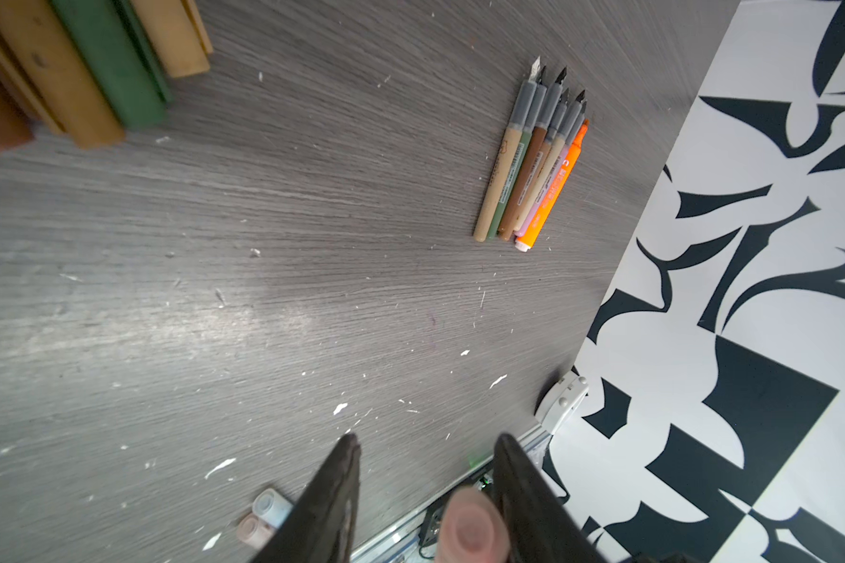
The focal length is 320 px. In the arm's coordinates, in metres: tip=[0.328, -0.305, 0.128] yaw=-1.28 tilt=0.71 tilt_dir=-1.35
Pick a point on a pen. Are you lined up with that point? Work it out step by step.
Pen: pixel (525, 96)
Spot straight below the gripper: (421, 457)
Offset right in the image ≈ 0.183 m
Offset up in the image ≈ 0.082 m
Image right, in the arm's axes = (cos(yaw), sin(yaw)) = (cos(-1.28), sin(-1.28)) = (0.287, -0.958)
Image up, in the arm's axes = (-sin(yaw), cos(yaw)) = (0.958, 0.287)
Move = offset right × image right + offset up × image up = 0.183 × (0.287, -0.958) + 0.082 × (0.958, 0.287) = (0.131, -0.152) m
Goal = tip + move = (0.328, -0.305) + (0.131, -0.152) = (0.459, -0.457) m
Distance to move = √(0.131² + (-0.152)²) = 0.201 m
Lined up (within 0.02 m)? 0.201 ≥ 0.02, so no
